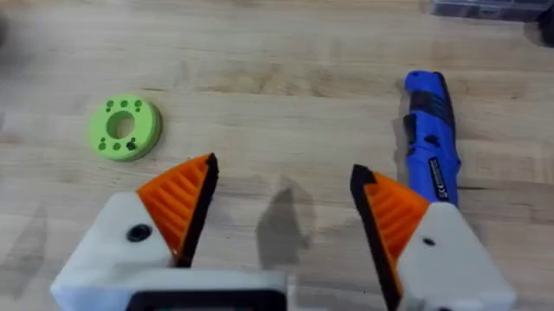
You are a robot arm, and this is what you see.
> Between the spot at (349, 78) and the blue screwdriver, which is further from where the shot was taken? Tell me briefly.
The spot at (349, 78) is farther.
